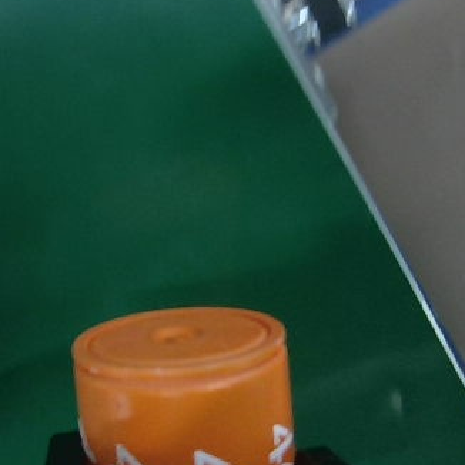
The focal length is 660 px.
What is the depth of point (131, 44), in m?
0.164
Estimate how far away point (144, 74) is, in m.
0.167
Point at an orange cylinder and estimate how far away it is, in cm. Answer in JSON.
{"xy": [183, 387], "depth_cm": 12.0}
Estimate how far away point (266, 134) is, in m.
0.173
